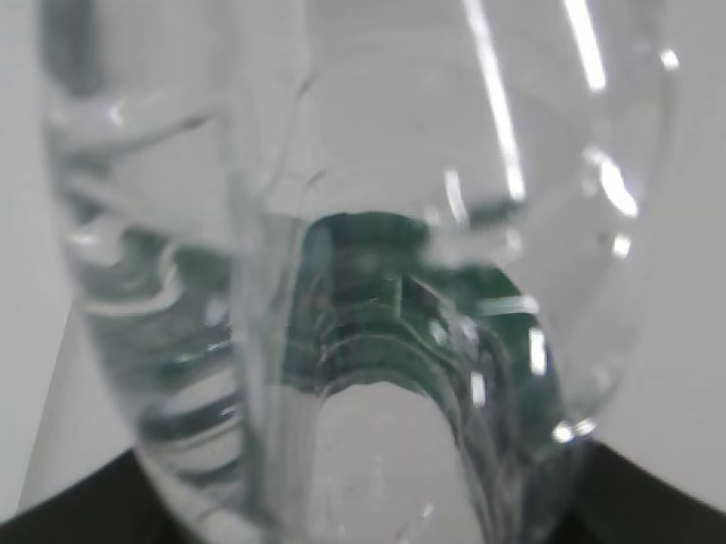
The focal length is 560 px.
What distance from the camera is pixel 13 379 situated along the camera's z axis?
0.439 m

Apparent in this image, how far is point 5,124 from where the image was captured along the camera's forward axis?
1.443ft

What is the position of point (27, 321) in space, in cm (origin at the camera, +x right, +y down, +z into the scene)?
(-26.7, 5.5, 44.4)

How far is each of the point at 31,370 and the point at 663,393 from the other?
1.491 feet

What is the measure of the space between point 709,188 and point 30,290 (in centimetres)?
49.8

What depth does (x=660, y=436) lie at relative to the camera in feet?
1.073

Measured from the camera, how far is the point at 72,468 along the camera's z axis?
1.443 feet

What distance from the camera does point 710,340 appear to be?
33.7 centimetres

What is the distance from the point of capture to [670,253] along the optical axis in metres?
0.343

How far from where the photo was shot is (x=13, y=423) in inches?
17.26

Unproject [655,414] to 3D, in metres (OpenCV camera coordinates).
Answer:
(0.171, 0.096, 0.331)

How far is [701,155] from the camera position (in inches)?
14.13

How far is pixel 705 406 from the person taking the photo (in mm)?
326

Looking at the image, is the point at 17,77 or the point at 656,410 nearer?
the point at 656,410

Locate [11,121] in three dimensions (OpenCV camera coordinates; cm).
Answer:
(-27.9, -10.3, 44.3)

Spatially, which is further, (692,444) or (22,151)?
(22,151)

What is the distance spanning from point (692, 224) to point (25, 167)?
48.9 cm

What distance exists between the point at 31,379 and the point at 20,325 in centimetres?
4.3

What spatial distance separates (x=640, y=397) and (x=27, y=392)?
444 millimetres

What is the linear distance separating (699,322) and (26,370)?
1.584 feet
